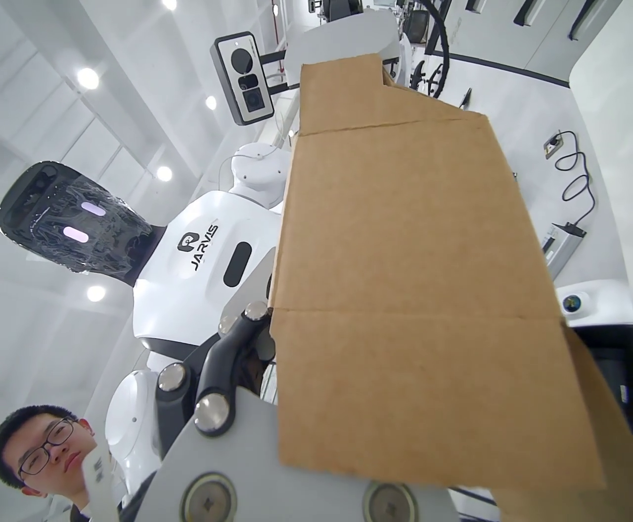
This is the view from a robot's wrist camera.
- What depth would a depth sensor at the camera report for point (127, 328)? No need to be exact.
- Depth: 432 cm.
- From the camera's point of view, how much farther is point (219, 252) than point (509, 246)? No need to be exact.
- Estimated 27 cm.
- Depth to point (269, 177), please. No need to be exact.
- 48 cm, roughly.
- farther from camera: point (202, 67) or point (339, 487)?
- Point (202, 67), it's more distant.
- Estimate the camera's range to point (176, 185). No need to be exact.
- Approximately 440 cm.
